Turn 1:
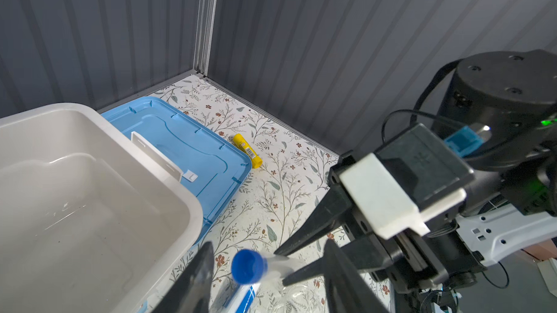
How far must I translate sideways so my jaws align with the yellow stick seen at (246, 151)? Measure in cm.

left by 4.6

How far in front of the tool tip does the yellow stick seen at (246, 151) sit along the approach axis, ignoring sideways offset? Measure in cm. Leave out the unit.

37.7

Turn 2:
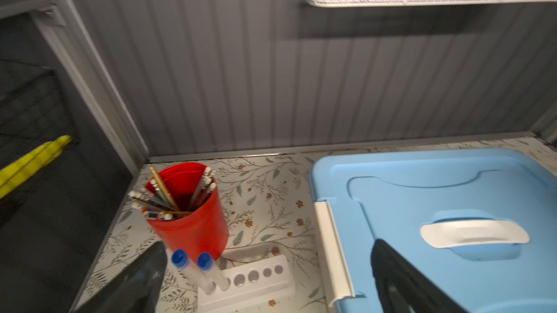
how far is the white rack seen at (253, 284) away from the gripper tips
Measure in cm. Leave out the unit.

26.7

